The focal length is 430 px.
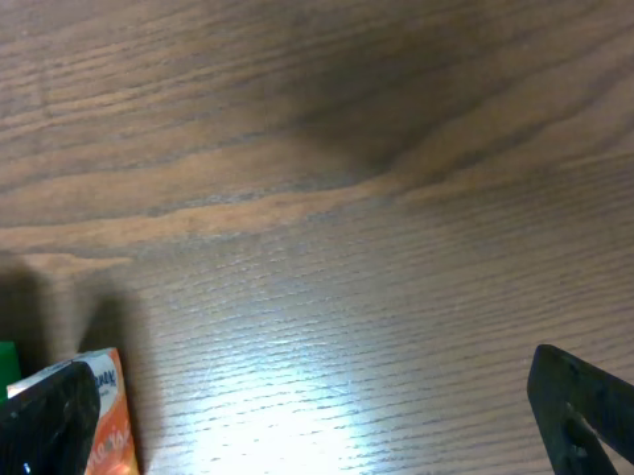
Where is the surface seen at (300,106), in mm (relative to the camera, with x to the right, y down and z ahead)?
(-8, -65, 213)

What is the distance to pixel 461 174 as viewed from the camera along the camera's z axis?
208mm

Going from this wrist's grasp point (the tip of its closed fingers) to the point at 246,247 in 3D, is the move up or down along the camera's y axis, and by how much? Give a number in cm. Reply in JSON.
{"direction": "up", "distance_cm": 2.9}

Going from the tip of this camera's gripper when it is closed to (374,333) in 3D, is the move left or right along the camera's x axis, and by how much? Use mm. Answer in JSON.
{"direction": "right", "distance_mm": 32}

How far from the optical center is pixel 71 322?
22.2 cm

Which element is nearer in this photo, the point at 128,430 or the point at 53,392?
the point at 53,392

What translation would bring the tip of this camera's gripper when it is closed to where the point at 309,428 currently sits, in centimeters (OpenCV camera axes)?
(0.0, 6.1, 12.0)

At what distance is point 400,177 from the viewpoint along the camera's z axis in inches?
8.28

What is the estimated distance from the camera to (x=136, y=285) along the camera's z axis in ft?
0.719

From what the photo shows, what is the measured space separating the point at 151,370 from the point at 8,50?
0.187 meters

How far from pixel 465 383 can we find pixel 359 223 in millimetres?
93

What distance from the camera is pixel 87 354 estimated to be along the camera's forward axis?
214mm

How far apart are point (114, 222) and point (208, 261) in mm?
54

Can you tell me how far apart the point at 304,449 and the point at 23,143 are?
0.218 meters

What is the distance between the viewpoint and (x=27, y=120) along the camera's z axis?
0.727 feet

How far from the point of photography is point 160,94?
8.54 inches

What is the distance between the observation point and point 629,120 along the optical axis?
0.667ft

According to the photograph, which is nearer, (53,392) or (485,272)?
(53,392)

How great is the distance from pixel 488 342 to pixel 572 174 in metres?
0.089

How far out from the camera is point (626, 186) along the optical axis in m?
0.204

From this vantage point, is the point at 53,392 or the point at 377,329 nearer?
the point at 53,392

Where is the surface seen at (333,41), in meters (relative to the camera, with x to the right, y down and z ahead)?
(0.008, -0.097, 0.211)

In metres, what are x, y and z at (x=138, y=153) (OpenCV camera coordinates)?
(-0.093, -0.043, 0.218)

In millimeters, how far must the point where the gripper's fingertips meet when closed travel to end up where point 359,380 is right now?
126

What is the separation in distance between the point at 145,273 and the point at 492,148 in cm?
18.3
